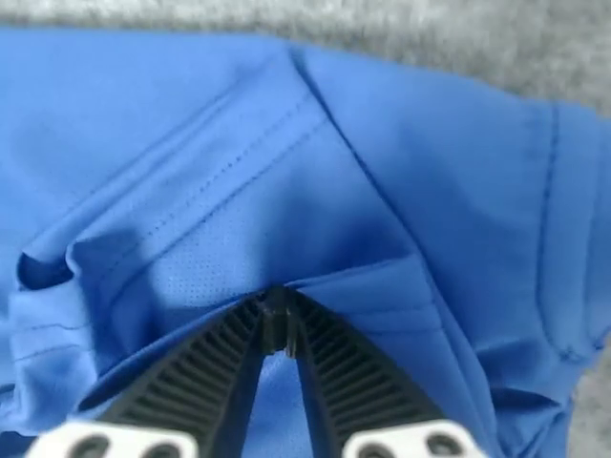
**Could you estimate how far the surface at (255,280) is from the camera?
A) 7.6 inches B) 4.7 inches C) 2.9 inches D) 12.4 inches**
B)

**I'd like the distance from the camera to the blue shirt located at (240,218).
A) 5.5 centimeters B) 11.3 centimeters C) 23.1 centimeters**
B)

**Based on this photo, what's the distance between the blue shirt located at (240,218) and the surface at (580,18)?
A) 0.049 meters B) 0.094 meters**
B)

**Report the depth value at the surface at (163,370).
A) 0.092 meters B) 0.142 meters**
A)

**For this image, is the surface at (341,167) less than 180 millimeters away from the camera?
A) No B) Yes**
B)

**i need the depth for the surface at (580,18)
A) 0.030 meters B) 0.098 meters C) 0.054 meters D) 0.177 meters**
B)

